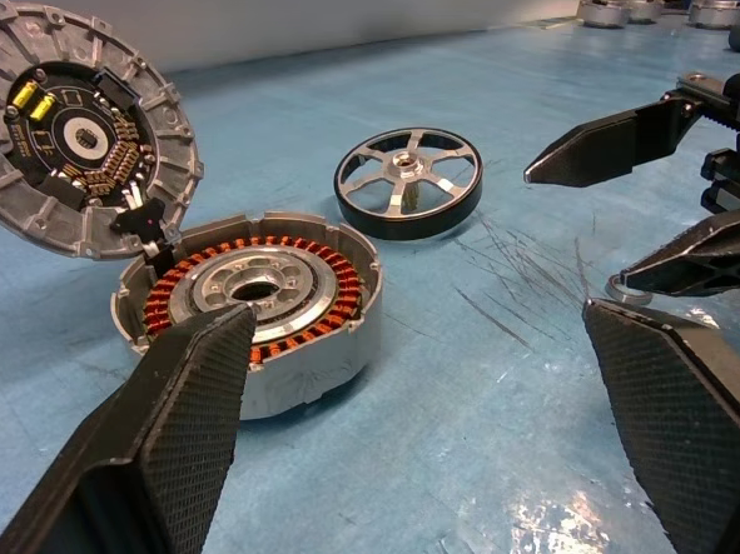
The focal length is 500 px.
(1) the depth at the spot at pixel (363, 543)? Measure in inches. Answer in a sentence.
Solution: The distance from the camera to the spot at pixel (363, 543) is 5.3 inches.
(2) Relative to the camera, is the spot at pixel (322, 450) nearer than the spot at pixel (407, 380)? Answer yes or no.
Solution: Yes.
(3) In three-dimensional space, how far apart are the spot at pixel (621, 204) and the spot at pixel (33, 334)? Measure in inches. Answer in a sentence.
Solution: The distance of the spot at pixel (621, 204) from the spot at pixel (33, 334) is about 12.6 inches.
(4) am i right that the spot at pixel (351, 394) is further from camera than the spot at pixel (33, 334)
Answer yes or no.
Solution: No.
(5) Which is further into the scene, the spot at pixel (597, 428) or the spot at pixel (621, 204)? Answer in a sentence.
Solution: When the spot at pixel (597, 428) and the spot at pixel (621, 204) are compared by camera distance, the farther is the spot at pixel (621, 204).
(6) What's the as-the-crow-flies distance from the spot at pixel (407, 380) to the spot at pixel (363, 543)? Measure in inches. Answer in a sentence.
Solution: The Euclidean distance from the spot at pixel (407, 380) to the spot at pixel (363, 543) measures 2.5 inches.
